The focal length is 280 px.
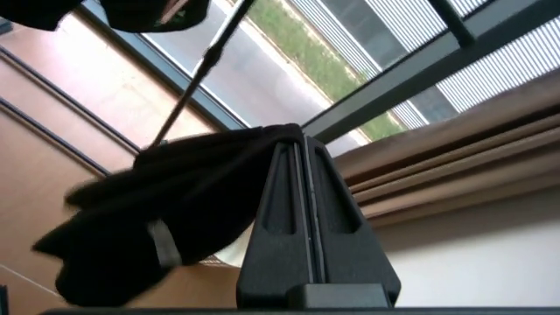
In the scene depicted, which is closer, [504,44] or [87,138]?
[504,44]

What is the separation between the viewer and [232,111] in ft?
5.107

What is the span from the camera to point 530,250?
0.800 meters

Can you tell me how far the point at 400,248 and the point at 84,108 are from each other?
140.2 cm

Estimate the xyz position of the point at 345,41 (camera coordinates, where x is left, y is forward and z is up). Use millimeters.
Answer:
(-253, 1073, 445)

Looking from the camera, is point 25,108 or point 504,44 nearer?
point 504,44

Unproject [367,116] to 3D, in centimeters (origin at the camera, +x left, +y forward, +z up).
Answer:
(-32.8, 103.9, 15.3)

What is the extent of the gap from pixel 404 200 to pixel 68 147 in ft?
4.228

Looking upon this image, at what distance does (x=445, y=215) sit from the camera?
1065mm

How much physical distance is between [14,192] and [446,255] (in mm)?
1493

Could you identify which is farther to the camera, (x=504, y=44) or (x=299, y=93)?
(x=299, y=93)

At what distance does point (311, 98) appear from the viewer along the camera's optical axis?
132.9cm

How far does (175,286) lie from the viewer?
3.845 ft

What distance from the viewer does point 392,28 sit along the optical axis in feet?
3.212

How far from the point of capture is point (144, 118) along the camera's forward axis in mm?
1295

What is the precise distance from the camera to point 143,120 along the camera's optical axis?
1287 millimetres

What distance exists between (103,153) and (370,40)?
3.733 ft

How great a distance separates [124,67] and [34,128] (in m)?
0.449

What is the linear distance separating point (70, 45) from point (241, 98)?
0.774 metres

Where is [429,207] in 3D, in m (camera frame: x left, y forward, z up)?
(-0.561, 1.051, -0.183)

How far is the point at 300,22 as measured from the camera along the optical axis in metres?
1.081
